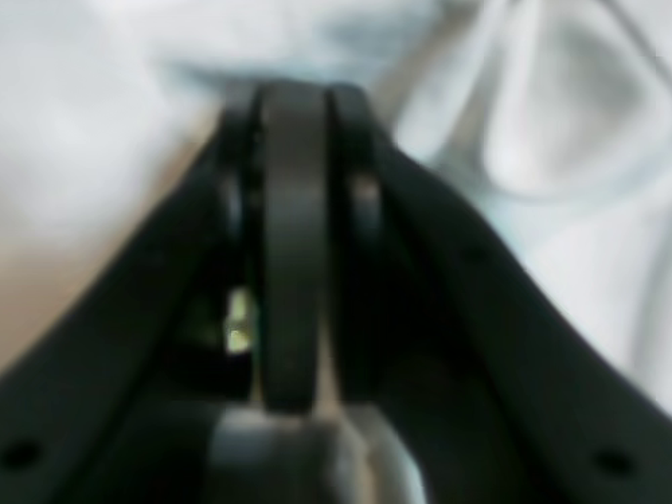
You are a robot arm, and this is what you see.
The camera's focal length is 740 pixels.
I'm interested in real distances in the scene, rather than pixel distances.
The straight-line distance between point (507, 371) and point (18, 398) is four centimetres.
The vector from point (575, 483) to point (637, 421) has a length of one centimetre.
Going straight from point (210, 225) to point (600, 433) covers five centimetres.
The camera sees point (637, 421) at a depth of six centimetres.
